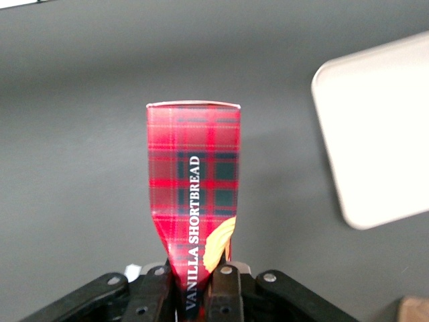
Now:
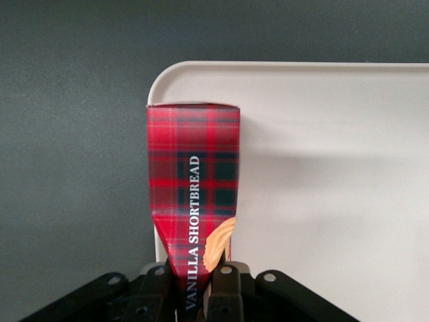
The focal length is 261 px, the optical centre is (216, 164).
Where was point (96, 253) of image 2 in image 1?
[297, 175]
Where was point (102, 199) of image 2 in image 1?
[295, 145]
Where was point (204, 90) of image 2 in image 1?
[334, 73]
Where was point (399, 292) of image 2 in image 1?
out of view
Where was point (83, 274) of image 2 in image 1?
[293, 188]
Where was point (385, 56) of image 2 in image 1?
out of view
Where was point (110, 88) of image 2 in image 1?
[287, 86]
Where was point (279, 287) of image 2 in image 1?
on the gripper
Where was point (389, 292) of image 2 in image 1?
out of view
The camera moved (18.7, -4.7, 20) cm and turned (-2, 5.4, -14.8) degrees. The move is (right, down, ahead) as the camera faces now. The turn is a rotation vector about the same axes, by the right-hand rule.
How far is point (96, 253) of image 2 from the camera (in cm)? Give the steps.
In image 1: (297, 175)
Lens distortion: small
With the camera's turn undone = (297, 175) rotated by (2, -5.4, 14.8) degrees = (267, 183)
Parallax in x = 267 - 96 = 171 px
Pixels from centre = 267 - 216 = 51 px
Depth = (focal length × move right - pixels from centre × move ahead) / parallax = (261 × 18.7 - 51 × 20) / 171 = (4880.7 - 1020) / 171 = 3860.7 / 171 = 22.6 cm
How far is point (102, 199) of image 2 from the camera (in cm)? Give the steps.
In image 1: (295, 145)
Lens distortion: small
With the camera's turn undone = (295, 145) rotated by (2, -5.4, 14.8) degrees = (273, 154)
Parallax in x = 273 - 102 = 171 px
Pixels from centre = 273 - 216 = 57 px
Depth = (focal length × move right - pixels from centre × move ahead) / parallax = (261 × 18.7 - 57 × 20) / 171 = (4880.7 - 1140) / 171 = 3740.7 / 171 = 21.9 cm
